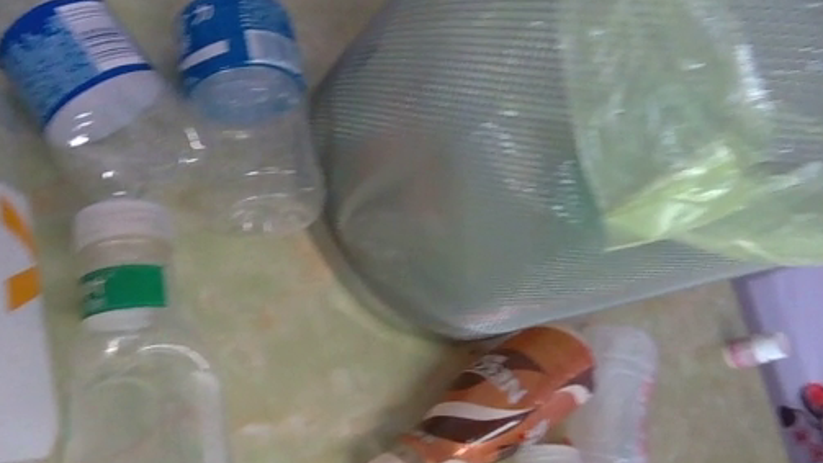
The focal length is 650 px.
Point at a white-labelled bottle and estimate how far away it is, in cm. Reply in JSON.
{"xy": [121, 131], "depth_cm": 27.8}
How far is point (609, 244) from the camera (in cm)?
25.6
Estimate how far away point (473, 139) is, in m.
0.271
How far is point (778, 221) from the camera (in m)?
0.202
